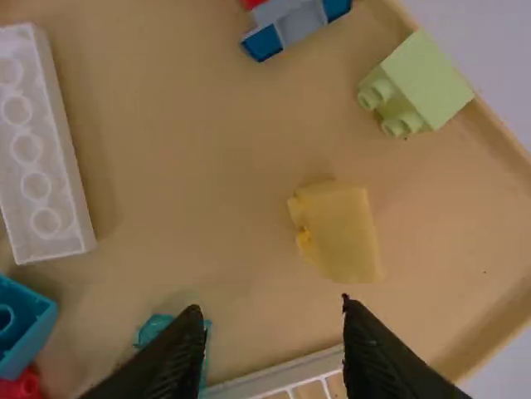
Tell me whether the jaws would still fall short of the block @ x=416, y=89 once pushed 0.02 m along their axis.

yep

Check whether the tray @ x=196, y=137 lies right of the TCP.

nope

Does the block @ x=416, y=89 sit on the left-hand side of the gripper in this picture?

nope

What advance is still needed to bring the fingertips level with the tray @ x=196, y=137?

Approx. 7.7 cm.

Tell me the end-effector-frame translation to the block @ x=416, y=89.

5.2 cm right, 5.8 cm up and 5.3 cm forward.

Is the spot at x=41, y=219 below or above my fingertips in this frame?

Above.

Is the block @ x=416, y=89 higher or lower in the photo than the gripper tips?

Higher.

